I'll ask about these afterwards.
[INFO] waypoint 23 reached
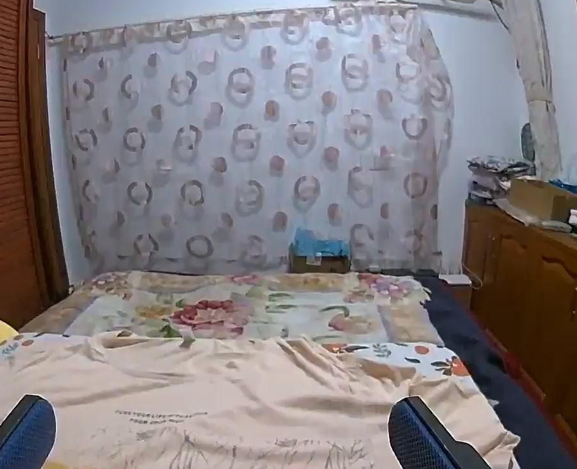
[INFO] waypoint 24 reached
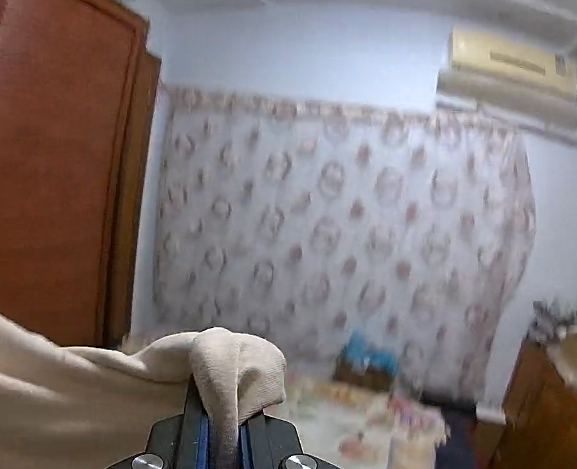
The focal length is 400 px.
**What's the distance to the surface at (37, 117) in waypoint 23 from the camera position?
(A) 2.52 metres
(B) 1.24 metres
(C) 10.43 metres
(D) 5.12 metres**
B

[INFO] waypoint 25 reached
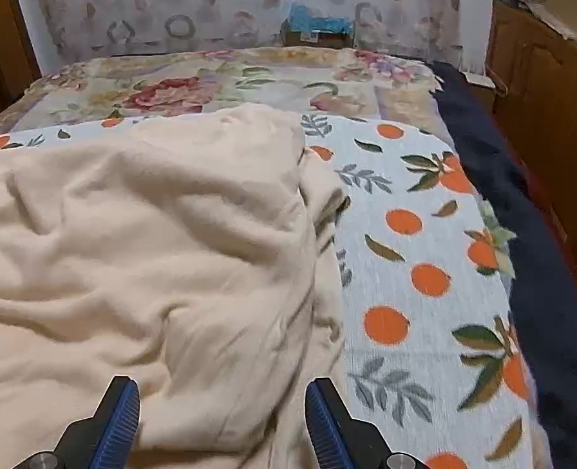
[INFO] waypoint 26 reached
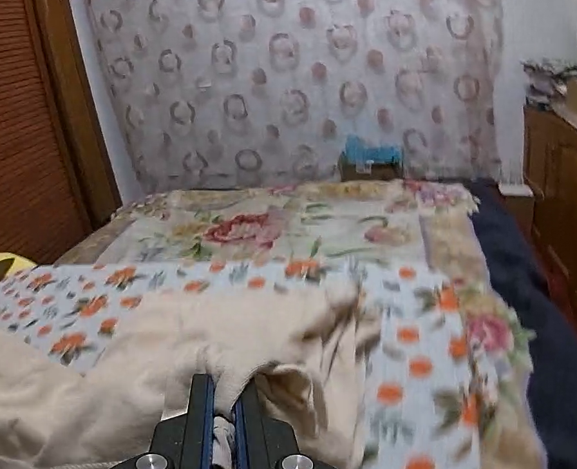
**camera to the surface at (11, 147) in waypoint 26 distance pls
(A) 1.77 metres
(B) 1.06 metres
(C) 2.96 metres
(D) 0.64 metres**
B

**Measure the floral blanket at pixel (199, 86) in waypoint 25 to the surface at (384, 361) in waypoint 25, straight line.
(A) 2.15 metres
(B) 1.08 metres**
B

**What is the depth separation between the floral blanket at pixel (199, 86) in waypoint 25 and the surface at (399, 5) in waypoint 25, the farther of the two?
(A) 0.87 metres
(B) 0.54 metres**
B

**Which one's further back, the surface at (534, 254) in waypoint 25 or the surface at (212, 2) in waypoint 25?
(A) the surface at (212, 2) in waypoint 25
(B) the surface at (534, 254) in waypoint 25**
A

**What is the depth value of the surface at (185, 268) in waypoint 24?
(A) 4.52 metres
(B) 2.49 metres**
B

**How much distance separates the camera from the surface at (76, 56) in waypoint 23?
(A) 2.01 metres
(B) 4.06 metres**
A

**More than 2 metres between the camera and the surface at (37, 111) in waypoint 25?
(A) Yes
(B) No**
B

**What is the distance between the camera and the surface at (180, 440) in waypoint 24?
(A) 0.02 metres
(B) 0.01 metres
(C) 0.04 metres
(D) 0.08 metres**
D

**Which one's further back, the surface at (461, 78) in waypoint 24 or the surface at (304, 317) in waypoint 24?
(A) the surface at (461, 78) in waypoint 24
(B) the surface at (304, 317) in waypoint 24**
B

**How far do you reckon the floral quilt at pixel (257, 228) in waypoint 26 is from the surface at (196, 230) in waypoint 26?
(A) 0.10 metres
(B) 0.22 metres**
B

